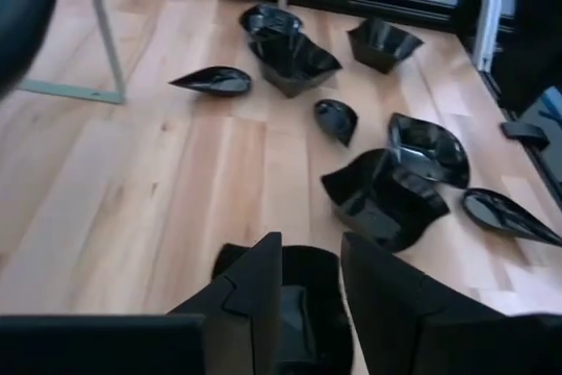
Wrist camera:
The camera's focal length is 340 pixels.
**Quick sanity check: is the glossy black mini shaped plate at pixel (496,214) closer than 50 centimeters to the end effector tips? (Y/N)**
Y

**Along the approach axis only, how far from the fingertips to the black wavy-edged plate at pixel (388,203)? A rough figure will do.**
The black wavy-edged plate at pixel (388,203): 20 centimeters.

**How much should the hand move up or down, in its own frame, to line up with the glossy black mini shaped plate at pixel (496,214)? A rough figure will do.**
Shift 8 centimeters down.

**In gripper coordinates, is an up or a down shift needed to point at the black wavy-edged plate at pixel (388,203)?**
Move the gripper down.

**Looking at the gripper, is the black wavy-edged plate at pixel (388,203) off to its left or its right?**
Going by the photo, right.

